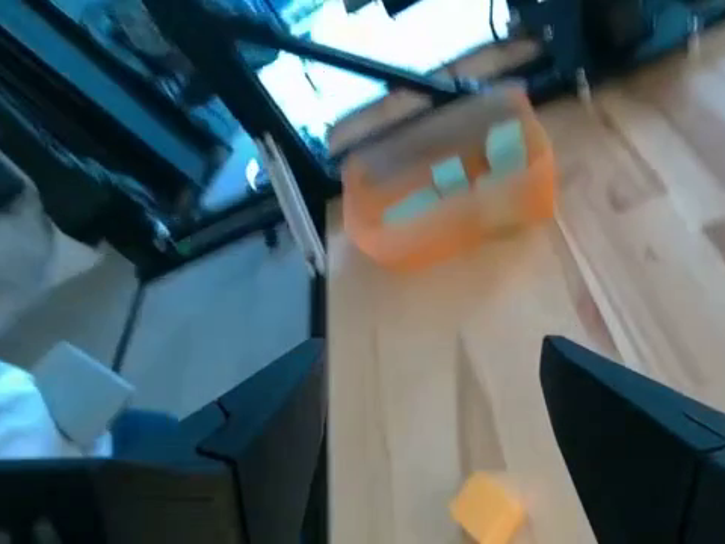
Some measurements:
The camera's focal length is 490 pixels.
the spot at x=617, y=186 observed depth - 0.40 meters
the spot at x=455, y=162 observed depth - 0.48 meters
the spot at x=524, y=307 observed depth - 0.37 meters
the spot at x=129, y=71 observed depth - 2.38 meters
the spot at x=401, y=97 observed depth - 0.60 meters
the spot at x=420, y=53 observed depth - 0.70 meters
